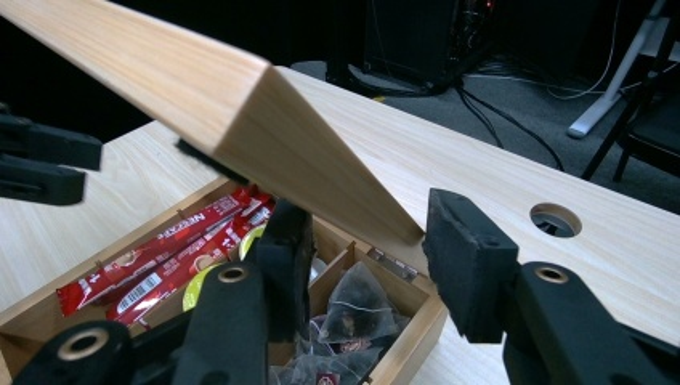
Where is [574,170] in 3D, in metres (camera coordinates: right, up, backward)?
(0.905, 0.082, -1.330)

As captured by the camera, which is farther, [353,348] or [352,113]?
[352,113]

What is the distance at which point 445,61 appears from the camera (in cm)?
165.8

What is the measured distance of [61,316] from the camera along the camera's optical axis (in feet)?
0.853

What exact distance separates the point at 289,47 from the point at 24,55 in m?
0.983

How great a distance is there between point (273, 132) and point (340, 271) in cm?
22.4

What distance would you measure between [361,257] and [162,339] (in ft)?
0.673

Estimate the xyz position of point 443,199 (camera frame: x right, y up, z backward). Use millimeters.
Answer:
(28, -2, -94)

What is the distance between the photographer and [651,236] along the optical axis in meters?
0.348

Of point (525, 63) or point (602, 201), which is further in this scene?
point (525, 63)

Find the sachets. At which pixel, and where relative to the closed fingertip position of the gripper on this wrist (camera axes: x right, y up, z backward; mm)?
[161,247], offset (-146, -36, -155)

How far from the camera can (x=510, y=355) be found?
0.071 metres

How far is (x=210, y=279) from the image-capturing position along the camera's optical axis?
6.7cm

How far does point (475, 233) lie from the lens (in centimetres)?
7.6

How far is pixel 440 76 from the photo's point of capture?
67.18 inches

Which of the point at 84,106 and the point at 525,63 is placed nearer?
the point at 84,106

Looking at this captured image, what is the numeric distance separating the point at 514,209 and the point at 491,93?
159.3 centimetres

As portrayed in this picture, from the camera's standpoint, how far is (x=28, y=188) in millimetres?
192
